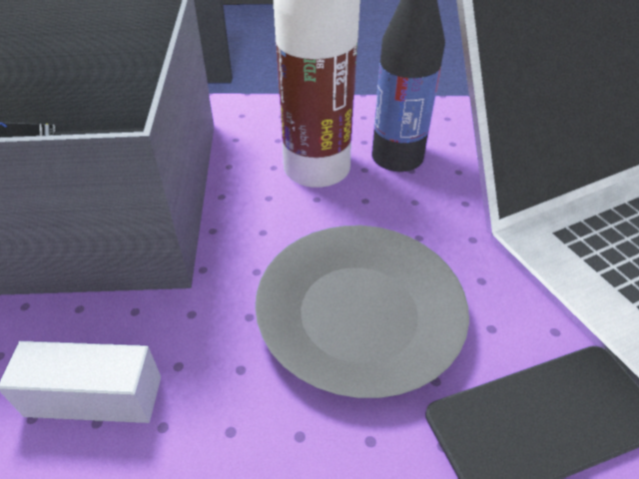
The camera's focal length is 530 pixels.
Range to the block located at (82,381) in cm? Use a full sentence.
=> The distance between the camera and the block located at (82,381) comes out to 36.4 centimeters.
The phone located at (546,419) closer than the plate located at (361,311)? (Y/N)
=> Y
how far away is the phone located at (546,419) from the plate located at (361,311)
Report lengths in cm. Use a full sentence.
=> In the real scene, the plate located at (361,311) and the phone located at (546,419) are separated by 15.9 centimeters, point to point.
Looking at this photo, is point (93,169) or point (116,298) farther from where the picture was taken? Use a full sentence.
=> Given point (93,169) and point (116,298), the farther one from the lens is point (116,298).
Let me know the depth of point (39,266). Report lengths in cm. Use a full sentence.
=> Point (39,266) appears at a camera distance of 45.0 centimeters.
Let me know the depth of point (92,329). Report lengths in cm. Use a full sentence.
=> Relative to the camera, point (92,329) sits at a depth of 45.0 centimeters.
